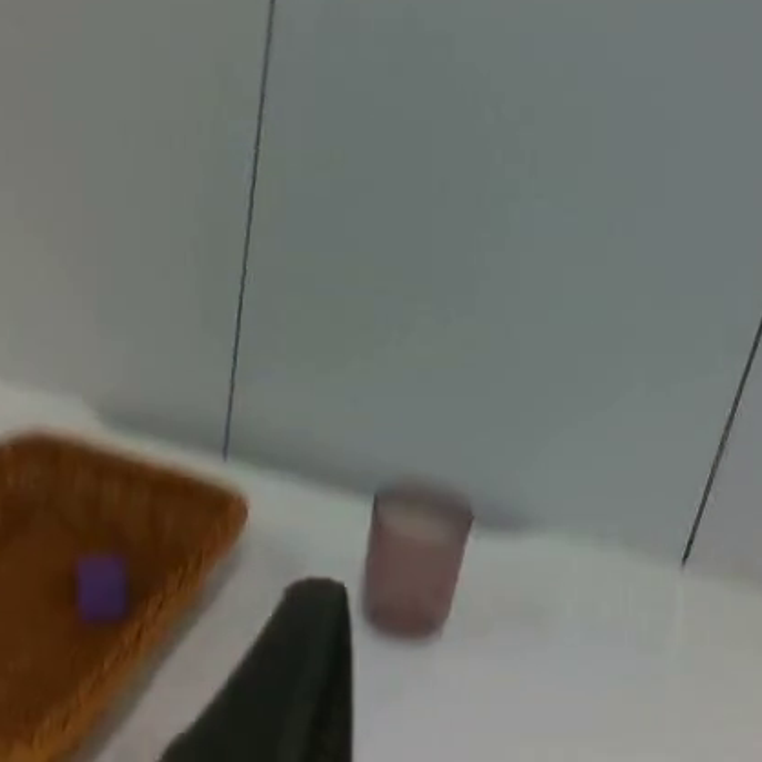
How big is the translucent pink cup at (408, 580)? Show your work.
True size ≈ 10.3 cm
Endpoints: (398, 635), (428, 487)
Size in pixels = √((428 - 398)² + (635 - 487)²) = 151 px
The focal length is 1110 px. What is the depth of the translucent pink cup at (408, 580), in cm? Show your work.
Distance from the camera = focal length · true size / size in pixels = 1110 · 10.3 / 151 = 75.7 cm
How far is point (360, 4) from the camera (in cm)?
79.2
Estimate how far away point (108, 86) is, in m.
0.869
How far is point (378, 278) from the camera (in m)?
0.878
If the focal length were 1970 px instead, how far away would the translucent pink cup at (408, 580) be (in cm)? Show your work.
Distance from the camera = focal length · true size / size in pixels = 1970 · 10.3 / 151 = 134.4 cm
